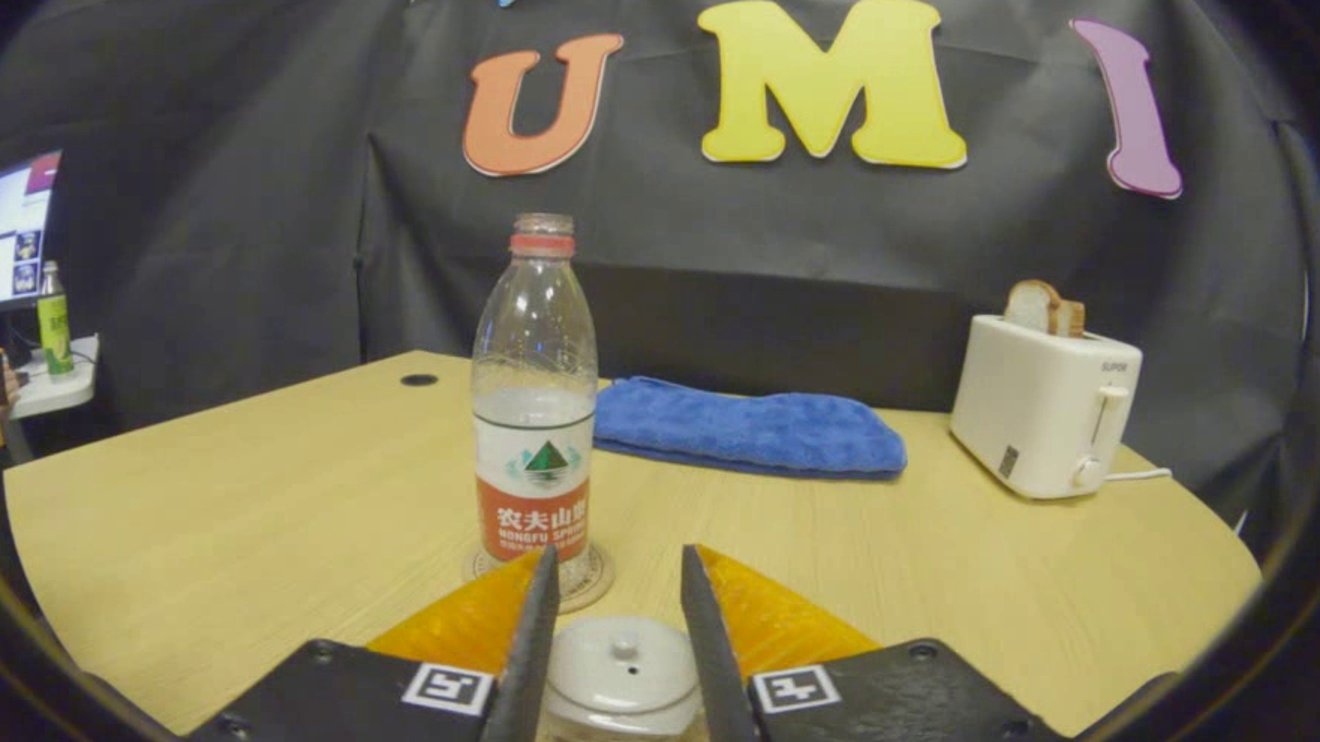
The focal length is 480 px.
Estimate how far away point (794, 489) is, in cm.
38.9
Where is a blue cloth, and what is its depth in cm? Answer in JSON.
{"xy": [803, 435], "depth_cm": 44.9}
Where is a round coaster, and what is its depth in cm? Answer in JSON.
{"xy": [583, 585], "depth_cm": 24.9}
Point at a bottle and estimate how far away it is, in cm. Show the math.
Position in the image: (537, 371)
Opposite edges: (472, 406), (594, 406)
Apparent span = 594 - 472 = 122 px
Real span ≈ 5.6 cm
Distance = focal length × real span / apparent span = 480 × 5.6 / 122 = 22.0 cm
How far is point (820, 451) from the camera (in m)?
0.414
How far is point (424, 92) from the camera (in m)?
0.833
